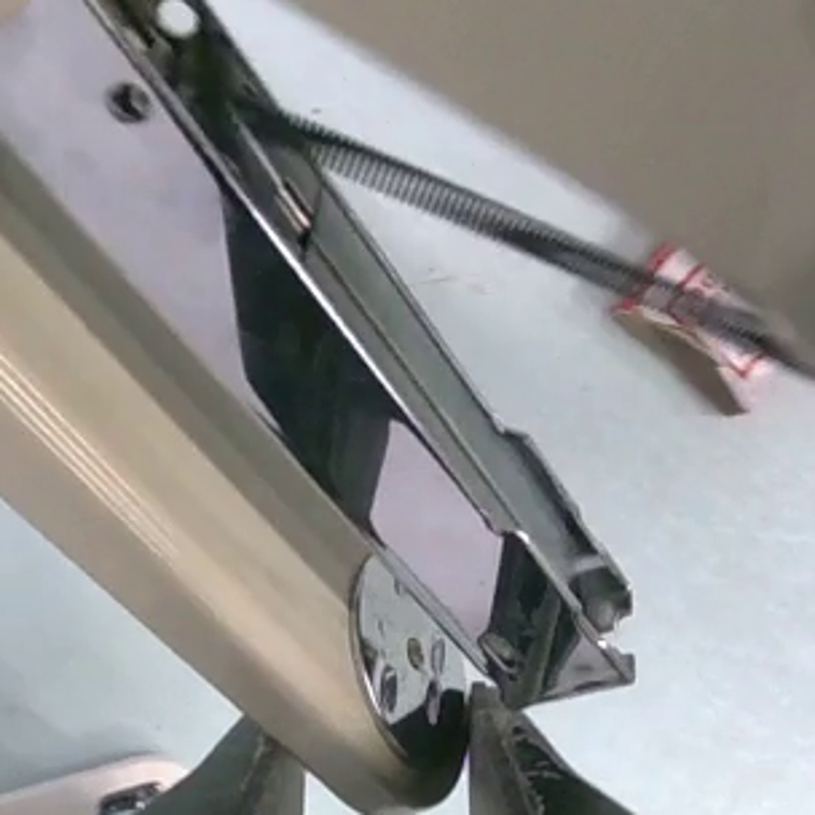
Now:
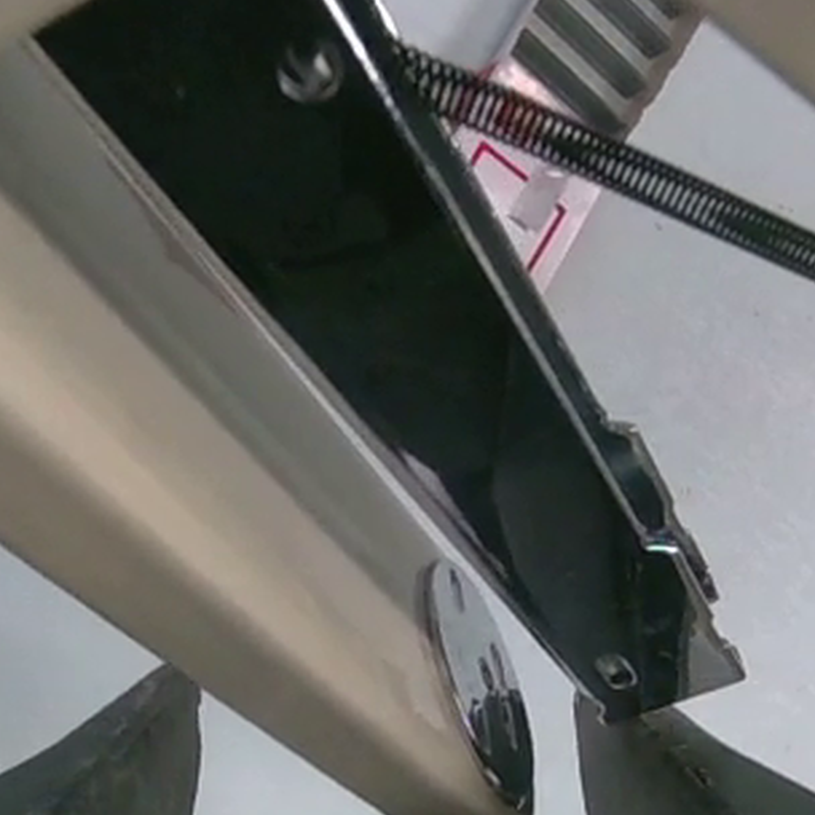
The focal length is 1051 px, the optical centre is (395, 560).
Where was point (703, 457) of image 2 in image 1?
out of view
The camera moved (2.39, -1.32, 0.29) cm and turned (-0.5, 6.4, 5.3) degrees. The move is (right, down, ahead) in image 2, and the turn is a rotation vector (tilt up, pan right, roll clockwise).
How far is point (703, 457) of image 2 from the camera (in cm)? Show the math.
In image 1: out of view, so can't triangulate
Depth ≈ 28.6 cm
